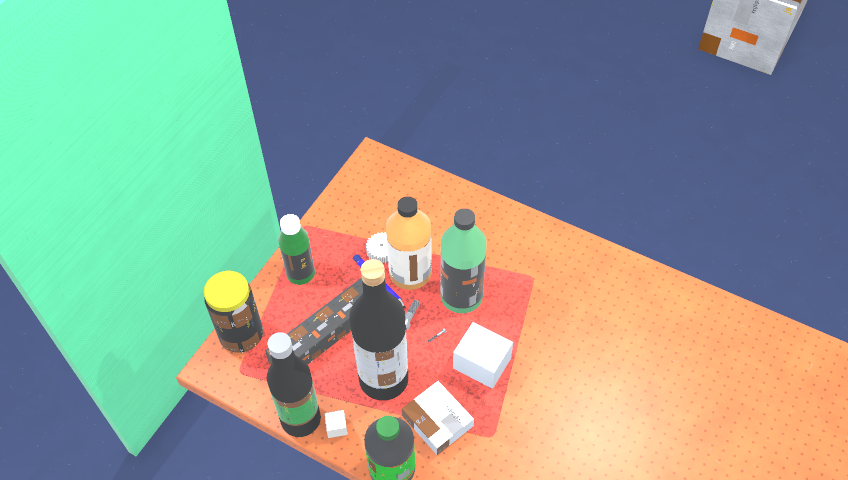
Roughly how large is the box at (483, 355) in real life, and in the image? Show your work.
Real span ≈ 7.7 cm
Edge pixels: (459, 343), (505, 367)
Span in the image = √((505 − 459)² + (367 − 343)²) = 52 px
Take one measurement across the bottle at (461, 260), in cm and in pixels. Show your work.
Real span ≈ 6.5 cm
Edge pixels: (441, 260), (485, 260)
Span in the image = 485 − 441 = 44 px
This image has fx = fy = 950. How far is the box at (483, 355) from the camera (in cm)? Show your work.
Distance from the camera = focal length × real span / span in the image = 950 × 7.7 / 52 = 140.7 cm
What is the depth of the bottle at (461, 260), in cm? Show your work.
Distance from the camera = focal length × real span / span in the image = 950 × 6.5 / 44 = 140.3 cm
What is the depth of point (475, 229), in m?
1.375
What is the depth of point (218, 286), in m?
1.380
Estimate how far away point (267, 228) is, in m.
2.150
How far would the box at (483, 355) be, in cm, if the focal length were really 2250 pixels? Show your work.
Distance from the camera = focal length × real span / span in the image = 2250 × 7.7 / 52 = 333.2 cm
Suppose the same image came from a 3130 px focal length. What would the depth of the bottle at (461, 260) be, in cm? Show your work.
Distance from the camera = focal length × real span / span in the image = 3130 × 6.5 / 44 = 462.4 cm
